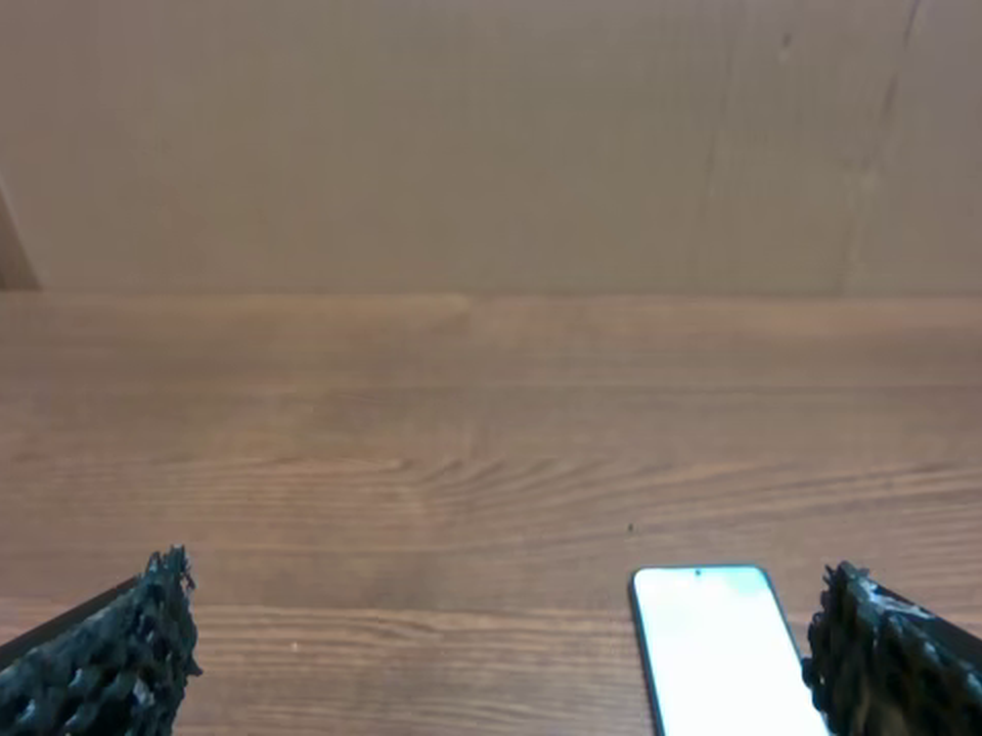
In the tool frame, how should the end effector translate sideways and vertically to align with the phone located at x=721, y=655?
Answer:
It's 10.3 cm to the right and 19.7 cm down.
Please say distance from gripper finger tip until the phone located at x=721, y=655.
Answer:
The gap is 27.4 cm.
